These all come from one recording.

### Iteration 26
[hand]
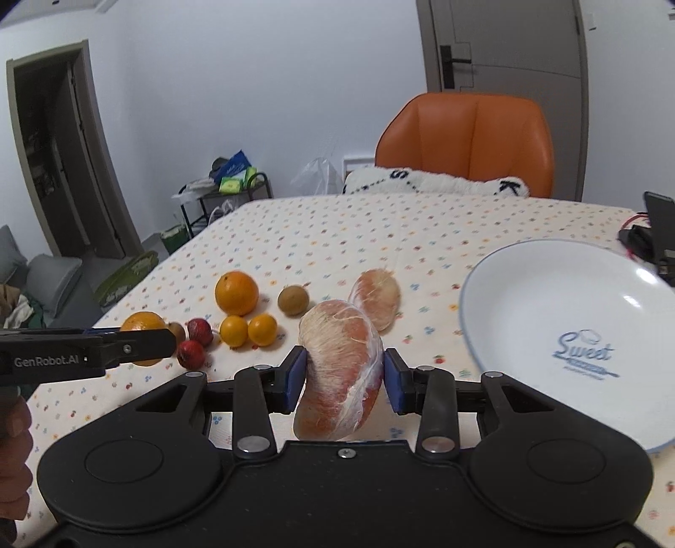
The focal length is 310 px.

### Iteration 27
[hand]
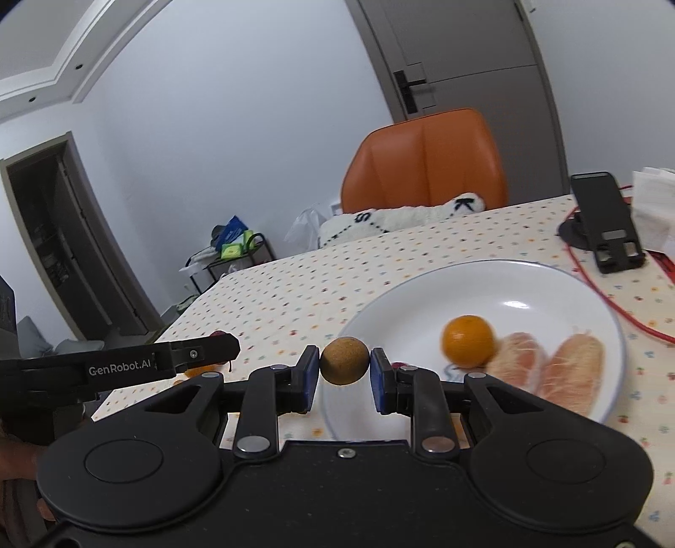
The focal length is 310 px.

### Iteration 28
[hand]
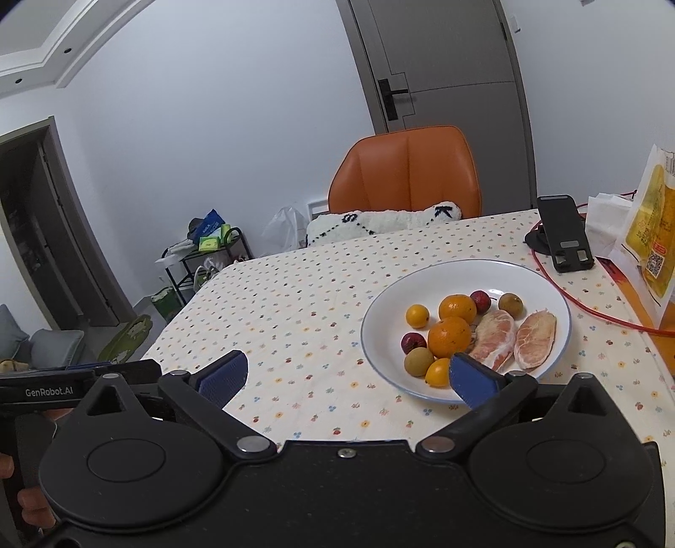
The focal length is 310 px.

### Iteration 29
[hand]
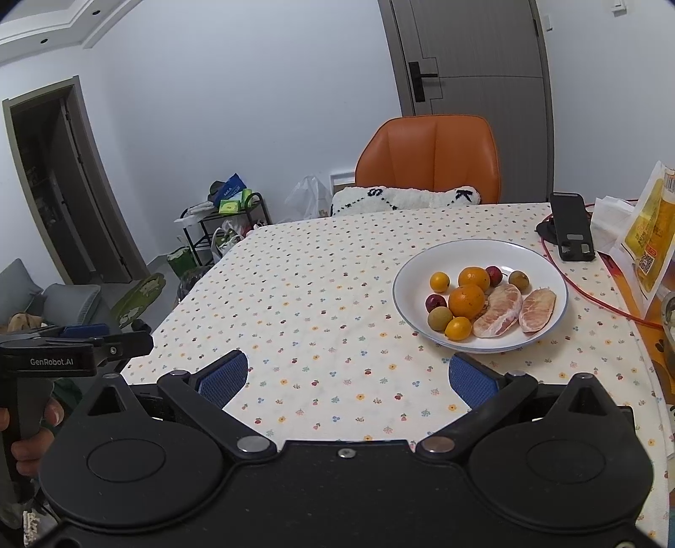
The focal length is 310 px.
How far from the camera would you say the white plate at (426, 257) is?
roughly 40.9 centimetres

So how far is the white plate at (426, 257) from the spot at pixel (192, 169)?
roughly 219.3 centimetres

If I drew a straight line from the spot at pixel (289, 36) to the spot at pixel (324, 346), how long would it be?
roughly 183.7 centimetres

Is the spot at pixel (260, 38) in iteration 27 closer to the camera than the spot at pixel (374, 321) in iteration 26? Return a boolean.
false

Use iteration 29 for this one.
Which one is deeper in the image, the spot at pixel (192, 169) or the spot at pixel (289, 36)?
the spot at pixel (192, 169)

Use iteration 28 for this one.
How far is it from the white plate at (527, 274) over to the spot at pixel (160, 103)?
roughly 227.3 centimetres

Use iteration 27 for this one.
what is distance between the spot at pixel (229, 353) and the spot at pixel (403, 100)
roughly 159.4 centimetres

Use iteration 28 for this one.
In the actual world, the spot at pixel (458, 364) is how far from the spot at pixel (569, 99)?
roughly 138.9 centimetres

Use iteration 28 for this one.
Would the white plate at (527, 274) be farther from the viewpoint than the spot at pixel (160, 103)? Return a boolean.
false

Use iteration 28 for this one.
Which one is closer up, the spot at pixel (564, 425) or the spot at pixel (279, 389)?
the spot at pixel (564, 425)

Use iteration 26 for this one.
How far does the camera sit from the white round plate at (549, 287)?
roughly 22.7 centimetres

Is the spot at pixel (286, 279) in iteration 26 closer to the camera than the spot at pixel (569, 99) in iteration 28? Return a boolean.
true

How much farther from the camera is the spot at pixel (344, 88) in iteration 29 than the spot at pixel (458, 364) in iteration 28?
143.4 centimetres

